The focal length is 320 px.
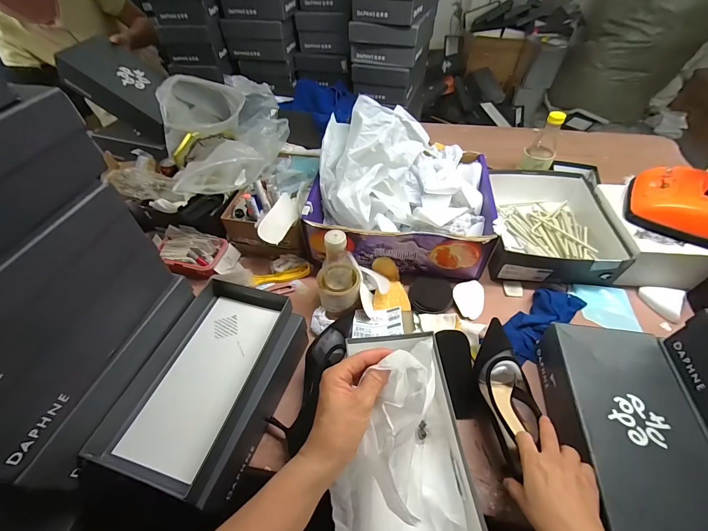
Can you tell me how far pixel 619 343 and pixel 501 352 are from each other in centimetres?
19.2

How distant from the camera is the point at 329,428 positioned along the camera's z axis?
302 mm

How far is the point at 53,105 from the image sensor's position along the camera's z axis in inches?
12.81

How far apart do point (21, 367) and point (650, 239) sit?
1.00 meters

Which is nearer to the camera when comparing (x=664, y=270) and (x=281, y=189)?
(x=664, y=270)

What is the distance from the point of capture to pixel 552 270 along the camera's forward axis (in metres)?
0.68

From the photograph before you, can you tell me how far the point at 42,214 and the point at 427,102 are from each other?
2607 mm

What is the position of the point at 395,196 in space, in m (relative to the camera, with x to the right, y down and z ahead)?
(0.096, -0.159, 0.730)

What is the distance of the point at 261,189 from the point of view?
2.403 ft

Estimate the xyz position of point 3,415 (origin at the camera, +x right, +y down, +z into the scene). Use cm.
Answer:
(-34.7, 14.8, 31.3)

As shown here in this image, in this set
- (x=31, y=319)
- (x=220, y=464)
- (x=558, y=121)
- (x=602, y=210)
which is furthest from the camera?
(x=558, y=121)

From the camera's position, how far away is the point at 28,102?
307mm

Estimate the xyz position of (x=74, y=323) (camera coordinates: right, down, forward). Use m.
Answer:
(-0.318, 0.065, 0.360)

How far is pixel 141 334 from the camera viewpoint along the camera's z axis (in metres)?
0.47

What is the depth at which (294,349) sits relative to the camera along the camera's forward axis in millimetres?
581

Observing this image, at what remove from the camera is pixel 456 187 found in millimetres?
707

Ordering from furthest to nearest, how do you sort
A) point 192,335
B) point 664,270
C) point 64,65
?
point 64,65 > point 664,270 > point 192,335

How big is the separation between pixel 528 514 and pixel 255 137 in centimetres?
90.5

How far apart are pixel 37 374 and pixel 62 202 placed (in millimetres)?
187

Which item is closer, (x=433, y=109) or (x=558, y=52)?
(x=558, y=52)

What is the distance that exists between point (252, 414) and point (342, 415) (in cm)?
23.3

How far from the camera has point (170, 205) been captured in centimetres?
72.3

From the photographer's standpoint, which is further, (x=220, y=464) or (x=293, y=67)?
(x=293, y=67)
